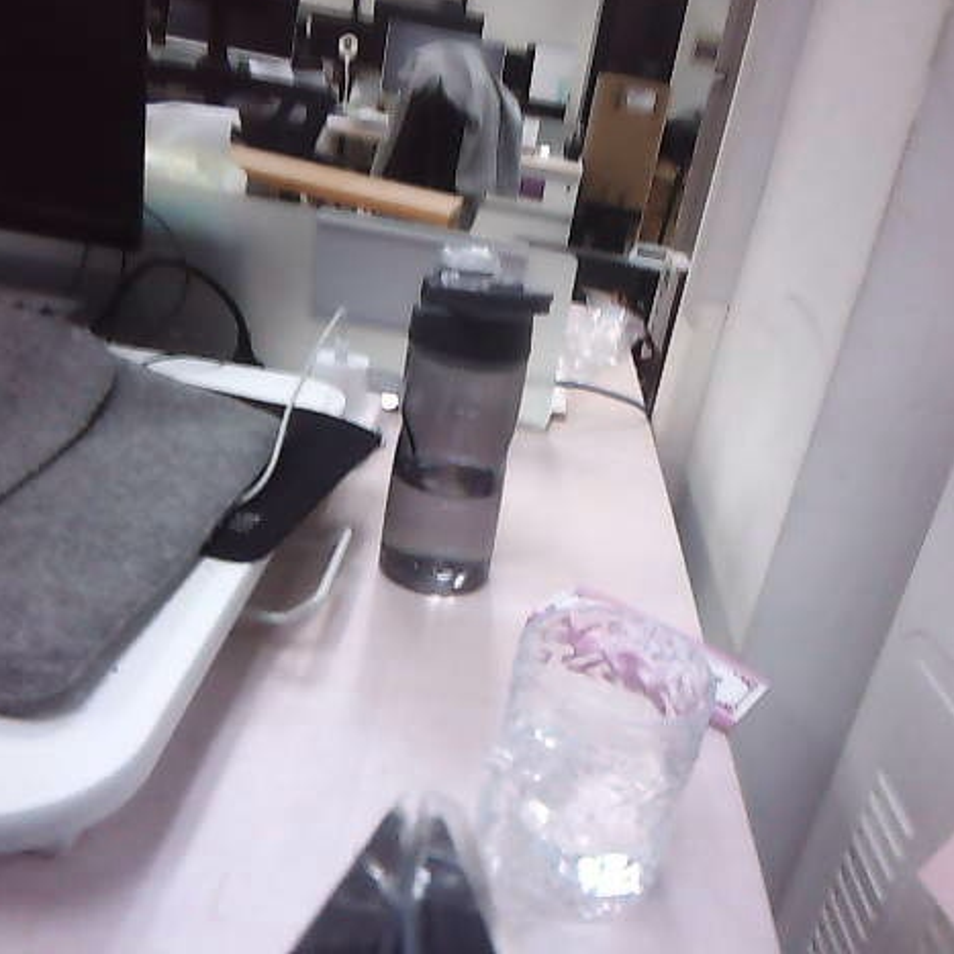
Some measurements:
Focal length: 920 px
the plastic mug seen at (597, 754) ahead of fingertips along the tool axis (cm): 17
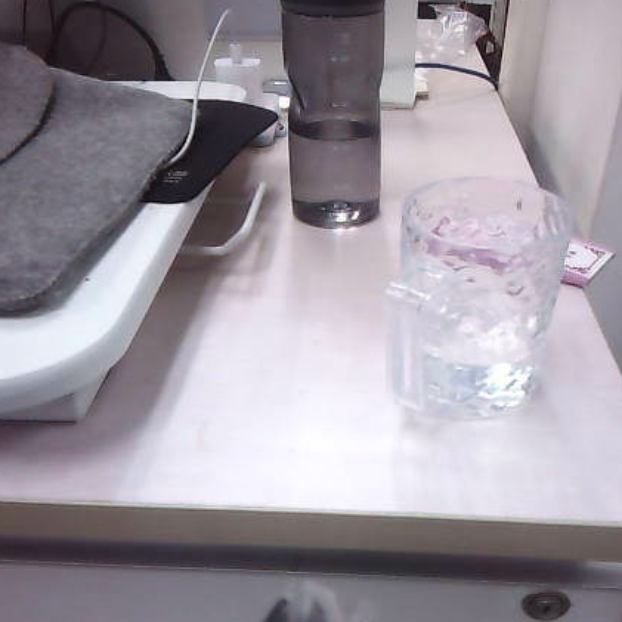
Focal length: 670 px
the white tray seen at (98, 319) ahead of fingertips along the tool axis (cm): 20
